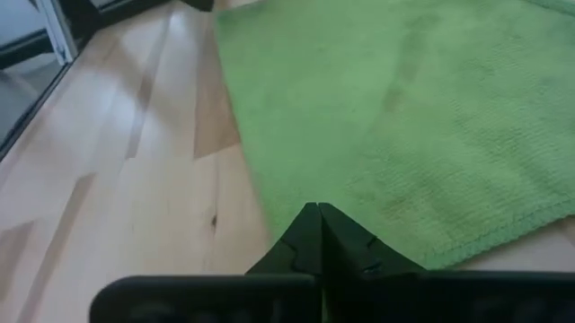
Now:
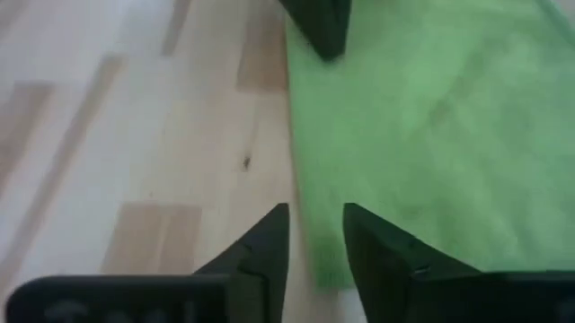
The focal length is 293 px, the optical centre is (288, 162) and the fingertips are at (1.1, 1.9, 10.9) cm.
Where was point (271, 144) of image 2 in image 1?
[235, 193]
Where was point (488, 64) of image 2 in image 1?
[422, 40]
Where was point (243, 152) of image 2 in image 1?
[207, 213]
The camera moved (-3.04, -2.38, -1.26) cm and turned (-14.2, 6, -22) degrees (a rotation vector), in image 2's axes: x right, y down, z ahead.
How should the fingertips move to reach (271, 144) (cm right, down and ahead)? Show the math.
Same point in image 1: (235, 193)
Lens distortion: small
With the camera's turn undone = (235, 193) rotated by (14.2, -6, 22) degrees = (208, 92)
Shift in x = 208 - 271 = -63 px
Pixels from centre = 208 - 288 = -80 px
Depth = (focal length * move right - pixels from centre * move ahead) / shift = (293 * (-3.04) - (-80) * (-1.26)) / (-63) = (-890.72 - 100.8) / (-63) = -991.52 / (-63) = 15.7 cm
Right of the camera = (x - centre x) * depth / focal length = (271 - 288) * 15.7 / 293 = -0.9 cm
Down from the camera = (y - centre y) * depth / focal length = (144 - 162) * 15.7 / 293 = -1.0 cm
Offset = (right, down, depth) - fingertips = (-0.9, -1.0, 15.7) - (1.1, 1.9, 10.9) = (-2.0, -2.9, 4.8) cm
Between the fingers? no
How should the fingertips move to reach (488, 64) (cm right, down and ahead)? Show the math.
Same point in image 1: (422, 40)
Lens distortion: small
With the camera's turn undone = (422, 40) rotated by (14.2, -6, 22) degrees = (452, 16)
Shift in y = 16 - 64 = -48 px
Pixels from centre = 16 - 162 = -146 px
Depth = (focal length * move down - pixels from centre * move ahead) / shift = (293 * (-2.38) - (-146) * (-1.26)) / (-48) = (-697.34 - 183.96) / (-48) = -881.3 / (-48) = 18.4 cm
Right of the camera ~ 12.8 cm
Down from the camera ~ -6.3 cm
Offset = (right, down, depth) - fingertips = (12.8, -6.3, 18.4) - (1.1, 1.9, 10.9) = (11.7, -8.2, 7.5) cm
Between the fingers? no
